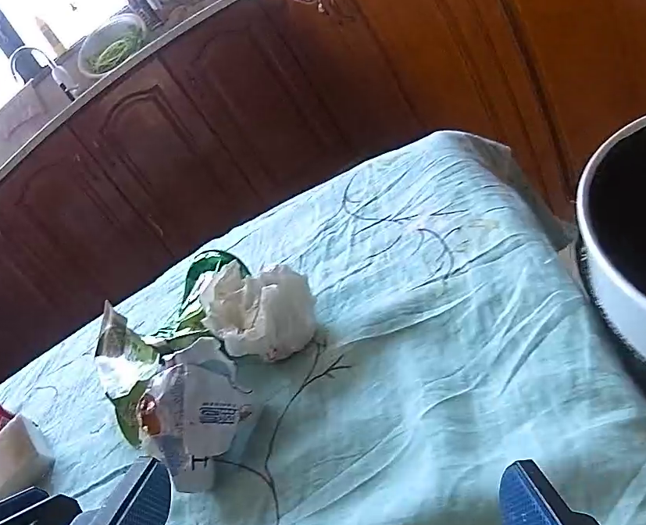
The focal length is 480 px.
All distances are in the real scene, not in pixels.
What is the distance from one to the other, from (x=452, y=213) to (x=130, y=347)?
23.7 centimetres

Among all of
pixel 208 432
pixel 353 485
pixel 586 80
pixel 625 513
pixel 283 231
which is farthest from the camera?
pixel 586 80

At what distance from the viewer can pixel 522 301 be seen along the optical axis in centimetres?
21.3

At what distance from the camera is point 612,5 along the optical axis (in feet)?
1.547

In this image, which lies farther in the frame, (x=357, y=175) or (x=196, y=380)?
(x=357, y=175)

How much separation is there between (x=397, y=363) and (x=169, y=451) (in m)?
0.124

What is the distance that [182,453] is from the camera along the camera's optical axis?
21.9 centimetres

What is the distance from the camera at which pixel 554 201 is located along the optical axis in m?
0.881

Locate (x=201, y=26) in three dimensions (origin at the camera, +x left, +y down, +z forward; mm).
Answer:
(382, -763, 1369)

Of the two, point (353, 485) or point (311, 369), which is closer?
point (353, 485)

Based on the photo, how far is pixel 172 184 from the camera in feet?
4.913

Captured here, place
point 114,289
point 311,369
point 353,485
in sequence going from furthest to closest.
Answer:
point 114,289
point 311,369
point 353,485

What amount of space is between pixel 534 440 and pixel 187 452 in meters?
0.161

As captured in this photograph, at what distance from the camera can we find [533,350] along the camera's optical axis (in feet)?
0.623

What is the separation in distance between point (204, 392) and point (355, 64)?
1158 mm

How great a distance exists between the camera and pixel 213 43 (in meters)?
1.401

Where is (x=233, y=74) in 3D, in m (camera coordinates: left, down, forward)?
(0.287, -0.613, 1.456)

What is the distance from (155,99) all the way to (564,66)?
1.188 metres

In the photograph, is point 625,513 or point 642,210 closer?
point 625,513

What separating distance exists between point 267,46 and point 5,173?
928 millimetres

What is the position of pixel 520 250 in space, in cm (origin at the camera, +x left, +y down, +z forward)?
(-10.3, -0.8, 23.7)

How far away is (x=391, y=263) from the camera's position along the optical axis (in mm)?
298

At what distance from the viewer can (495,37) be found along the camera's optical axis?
714mm
